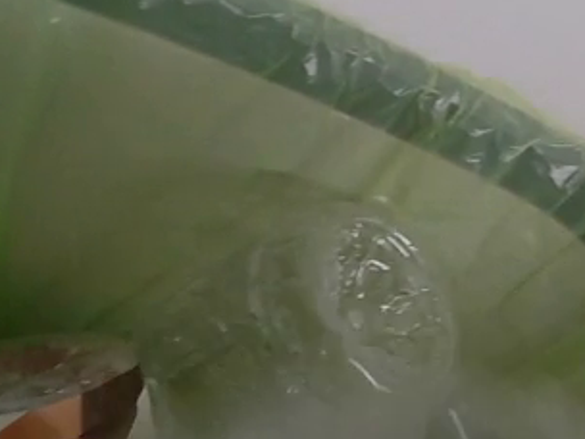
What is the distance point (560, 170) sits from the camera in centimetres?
19.3

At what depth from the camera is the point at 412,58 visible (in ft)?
0.599

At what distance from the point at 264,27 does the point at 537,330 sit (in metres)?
0.120

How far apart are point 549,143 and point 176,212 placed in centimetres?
10.2

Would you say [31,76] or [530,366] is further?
[530,366]

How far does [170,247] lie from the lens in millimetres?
219

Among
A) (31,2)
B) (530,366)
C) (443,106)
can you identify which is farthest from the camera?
(530,366)

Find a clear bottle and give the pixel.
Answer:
(351, 297)

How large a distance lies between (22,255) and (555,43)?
420mm

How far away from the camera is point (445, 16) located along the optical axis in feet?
1.568

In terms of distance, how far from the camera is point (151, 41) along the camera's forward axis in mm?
173

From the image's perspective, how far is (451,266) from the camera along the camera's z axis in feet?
0.711

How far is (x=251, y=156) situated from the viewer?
0.196 metres

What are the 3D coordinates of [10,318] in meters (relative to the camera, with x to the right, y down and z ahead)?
(-0.087, 0.031, 0.244)

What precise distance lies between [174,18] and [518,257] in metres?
0.114

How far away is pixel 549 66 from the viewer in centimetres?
53.9

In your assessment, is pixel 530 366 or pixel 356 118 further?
pixel 530 366

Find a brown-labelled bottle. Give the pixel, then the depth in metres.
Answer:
(16, 403), 0.157 metres

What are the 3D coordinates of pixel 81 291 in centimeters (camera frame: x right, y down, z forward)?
(-6.3, 2.2, 23.4)
